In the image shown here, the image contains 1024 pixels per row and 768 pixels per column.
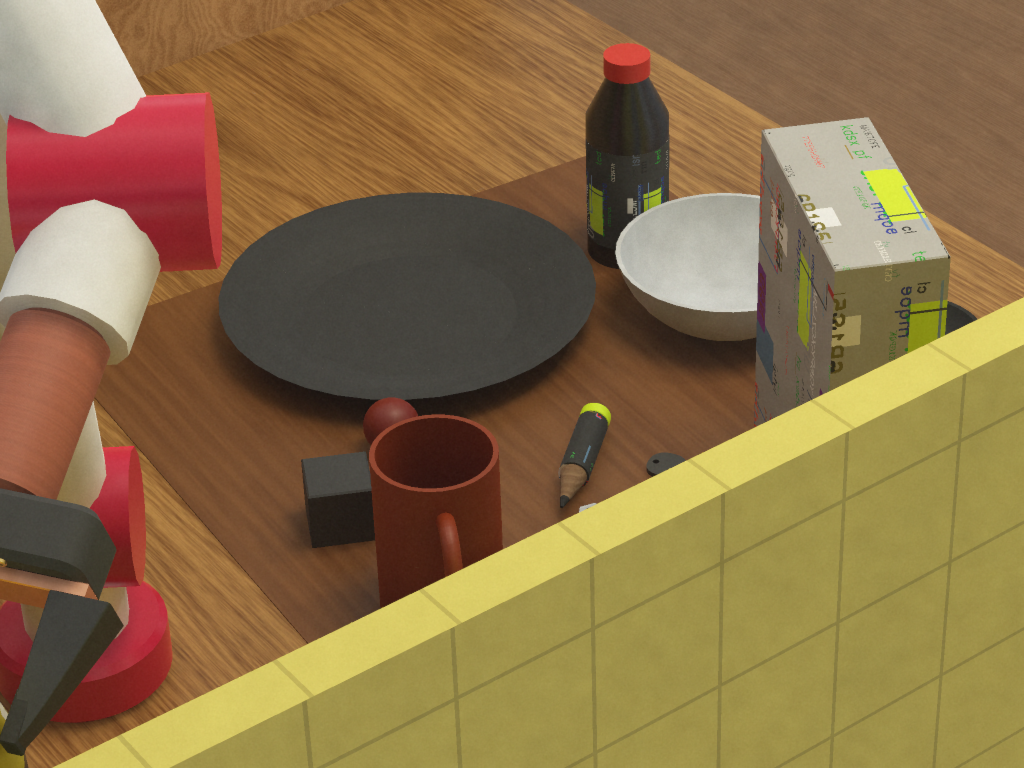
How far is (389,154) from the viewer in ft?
6.377

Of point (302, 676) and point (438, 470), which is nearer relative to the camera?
point (302, 676)

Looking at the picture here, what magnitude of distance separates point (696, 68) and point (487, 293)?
218.8cm

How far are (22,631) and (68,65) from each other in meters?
0.462

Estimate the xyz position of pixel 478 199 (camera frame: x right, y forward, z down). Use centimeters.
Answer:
(-2.3, 184.5, -12.4)

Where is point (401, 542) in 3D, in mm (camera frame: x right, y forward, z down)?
(-59, 1477, 85)

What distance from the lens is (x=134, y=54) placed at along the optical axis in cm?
203.7

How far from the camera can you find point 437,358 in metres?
1.724

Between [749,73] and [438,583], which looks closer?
[438,583]

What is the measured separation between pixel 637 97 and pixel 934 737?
32.58 inches

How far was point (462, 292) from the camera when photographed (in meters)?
1.785

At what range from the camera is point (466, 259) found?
1.816m

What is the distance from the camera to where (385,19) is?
2.112 metres

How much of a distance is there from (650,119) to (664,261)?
0.312 feet

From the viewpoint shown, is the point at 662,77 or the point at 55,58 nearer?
the point at 55,58

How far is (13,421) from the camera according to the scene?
1.063 meters

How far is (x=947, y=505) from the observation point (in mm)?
921
